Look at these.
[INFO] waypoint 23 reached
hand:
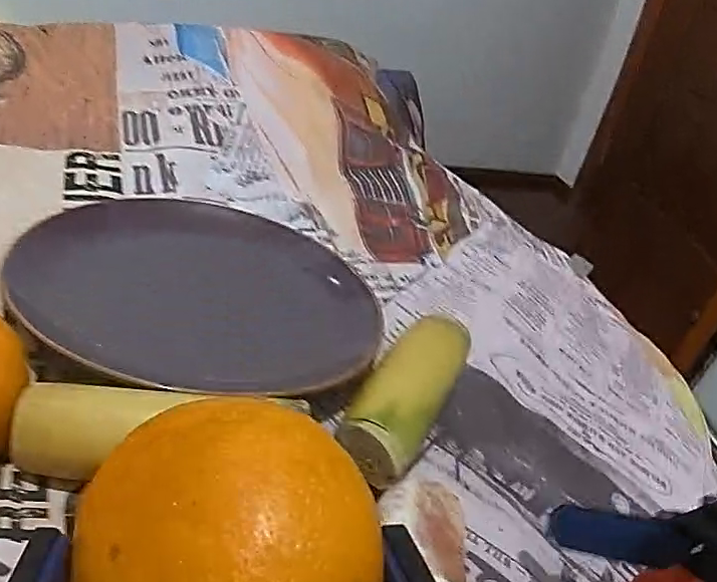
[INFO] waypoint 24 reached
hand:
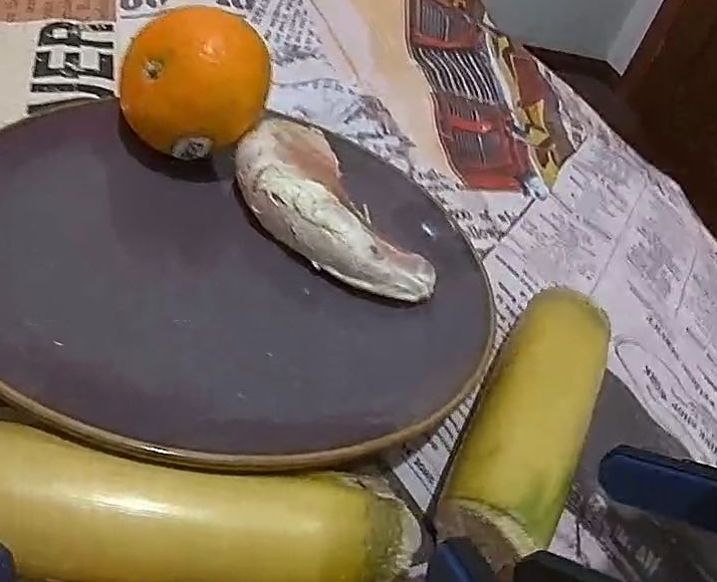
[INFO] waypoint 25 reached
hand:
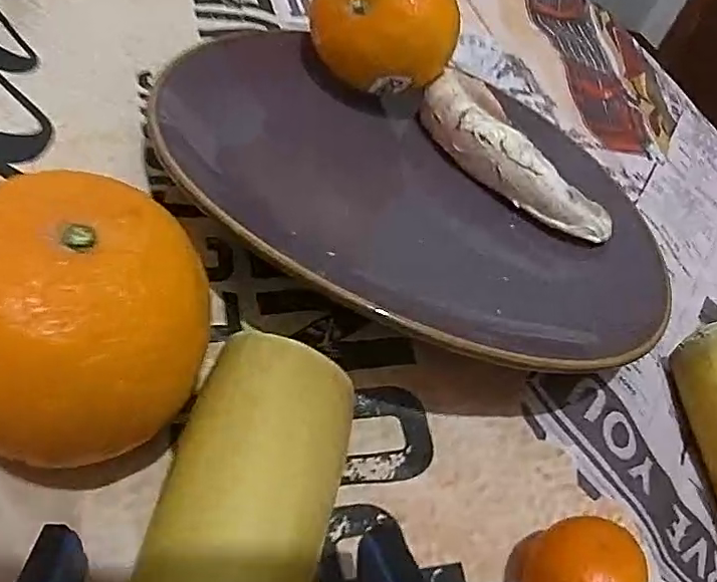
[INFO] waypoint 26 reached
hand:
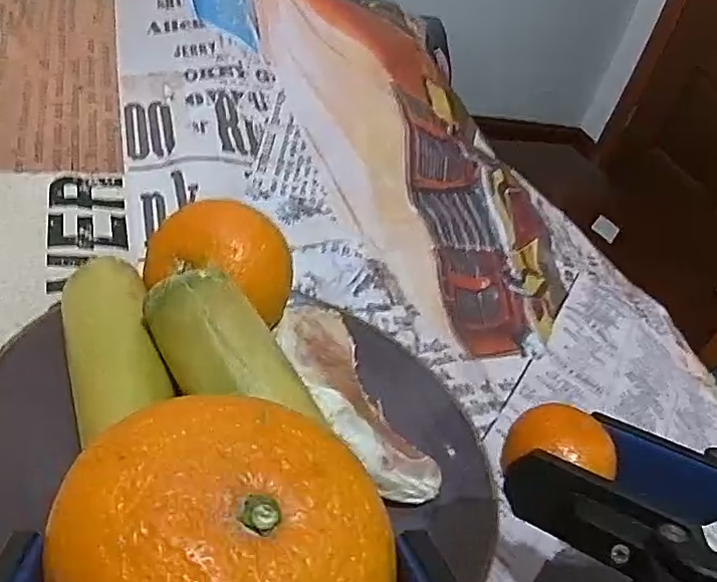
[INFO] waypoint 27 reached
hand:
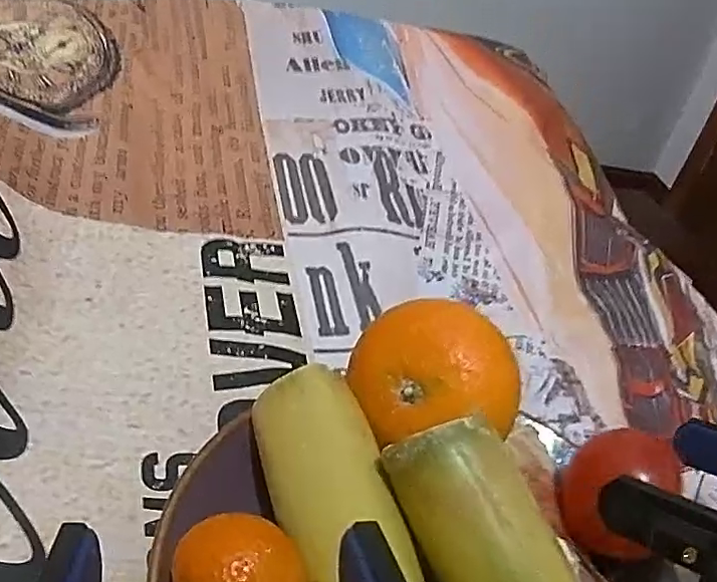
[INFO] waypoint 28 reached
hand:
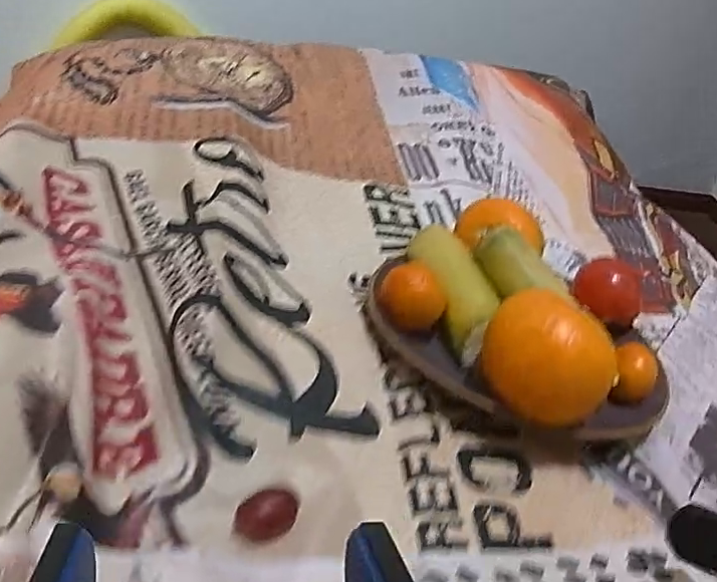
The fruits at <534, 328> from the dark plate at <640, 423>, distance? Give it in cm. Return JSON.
{"value_cm": 9.5}
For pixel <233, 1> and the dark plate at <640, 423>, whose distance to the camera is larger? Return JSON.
{"value": "pixel <233, 1>"}
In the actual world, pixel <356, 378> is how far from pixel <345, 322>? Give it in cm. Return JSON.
{"value_cm": 4.7}
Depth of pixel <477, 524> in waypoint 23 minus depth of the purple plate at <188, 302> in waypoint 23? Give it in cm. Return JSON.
{"value_cm": -5.8}
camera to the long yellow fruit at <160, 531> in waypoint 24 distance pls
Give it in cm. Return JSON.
{"value_cm": 11.5}
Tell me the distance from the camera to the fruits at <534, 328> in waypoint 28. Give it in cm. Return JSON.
{"value_cm": 26.9}
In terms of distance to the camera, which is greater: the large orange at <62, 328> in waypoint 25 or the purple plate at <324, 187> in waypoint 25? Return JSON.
{"value": "purple plate"}
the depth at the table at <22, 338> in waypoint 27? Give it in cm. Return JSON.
{"value_cm": 20.5}
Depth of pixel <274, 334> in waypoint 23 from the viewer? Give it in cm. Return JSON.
{"value_cm": 30.5}
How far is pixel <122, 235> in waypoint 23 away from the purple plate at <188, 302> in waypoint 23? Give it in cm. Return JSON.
{"value_cm": 6.6}
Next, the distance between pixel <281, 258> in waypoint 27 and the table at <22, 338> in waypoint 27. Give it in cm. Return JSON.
{"value_cm": 13.1}
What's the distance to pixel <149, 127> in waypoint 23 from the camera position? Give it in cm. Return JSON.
{"value_cm": 48.0}
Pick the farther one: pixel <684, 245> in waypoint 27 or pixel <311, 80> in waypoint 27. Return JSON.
{"value": "pixel <684, 245> in waypoint 27"}
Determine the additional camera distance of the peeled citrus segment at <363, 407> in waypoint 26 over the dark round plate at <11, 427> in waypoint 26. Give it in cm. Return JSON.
{"value_cm": 6.6}
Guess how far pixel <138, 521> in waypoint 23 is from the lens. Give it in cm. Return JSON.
{"value_cm": 8.8}
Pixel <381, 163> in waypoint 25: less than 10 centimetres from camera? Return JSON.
{"value": false}
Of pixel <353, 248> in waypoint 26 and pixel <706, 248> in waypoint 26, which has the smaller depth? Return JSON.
{"value": "pixel <353, 248> in waypoint 26"}
